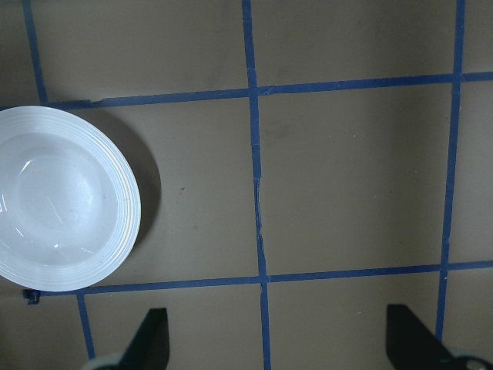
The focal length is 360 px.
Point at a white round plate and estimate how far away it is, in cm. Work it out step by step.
Location: (71, 200)
Endpoints: (70, 113), (70, 290)
Span in pixels = 290 − 113 = 177 px
Real span ≈ 21.5 cm
Distance from the camera = focal length × real span / span in pixels = 360 × 21.5 / 177 = 43.7 cm
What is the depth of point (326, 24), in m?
0.398
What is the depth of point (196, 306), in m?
0.478
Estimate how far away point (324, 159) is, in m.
0.433
